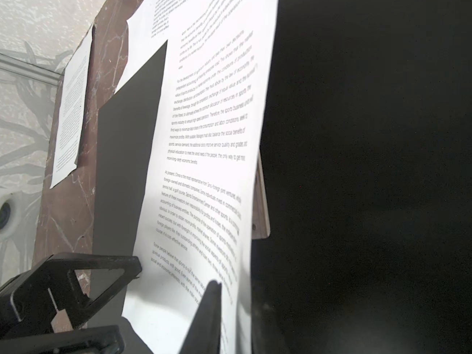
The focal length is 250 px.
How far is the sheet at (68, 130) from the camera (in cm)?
55.0
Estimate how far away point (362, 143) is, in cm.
12.0
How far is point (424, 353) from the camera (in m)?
0.094
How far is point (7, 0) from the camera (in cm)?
52.2
